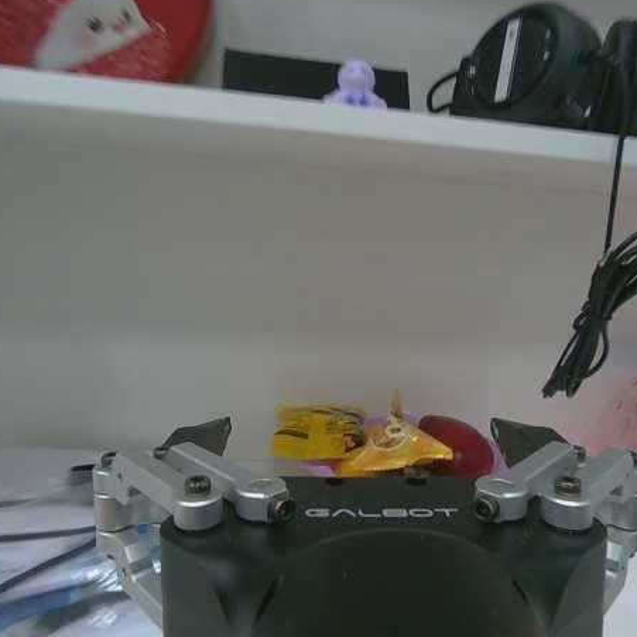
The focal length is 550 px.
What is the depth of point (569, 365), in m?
0.398
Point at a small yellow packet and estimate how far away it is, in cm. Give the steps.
Position in the image: (315, 432)
Edges: (274, 432), (363, 432)
Size in the image = 363 - 274 = 89 px
Actual size ≈ 8.3 cm
Distance from the camera = focal length × actual size / size in the image = 550 × 8.3 / 89 = 51.3 cm
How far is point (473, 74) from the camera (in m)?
0.427
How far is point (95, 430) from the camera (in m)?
0.586
